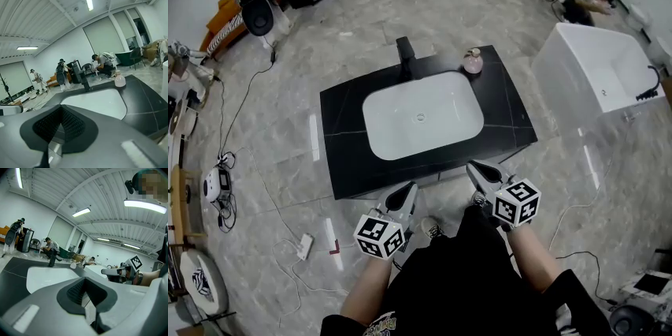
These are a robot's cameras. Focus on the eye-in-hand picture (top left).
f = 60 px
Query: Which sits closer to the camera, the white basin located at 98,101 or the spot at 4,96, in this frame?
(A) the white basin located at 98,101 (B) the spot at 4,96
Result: (A)
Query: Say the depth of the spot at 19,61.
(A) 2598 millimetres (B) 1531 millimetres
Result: (A)
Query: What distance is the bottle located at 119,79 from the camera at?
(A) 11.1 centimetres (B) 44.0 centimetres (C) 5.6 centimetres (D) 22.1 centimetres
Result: (B)
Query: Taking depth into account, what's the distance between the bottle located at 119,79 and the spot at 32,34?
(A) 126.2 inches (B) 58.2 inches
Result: (A)
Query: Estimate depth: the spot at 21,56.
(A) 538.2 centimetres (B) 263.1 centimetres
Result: (B)
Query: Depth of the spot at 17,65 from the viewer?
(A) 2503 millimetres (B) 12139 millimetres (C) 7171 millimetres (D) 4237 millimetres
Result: (A)
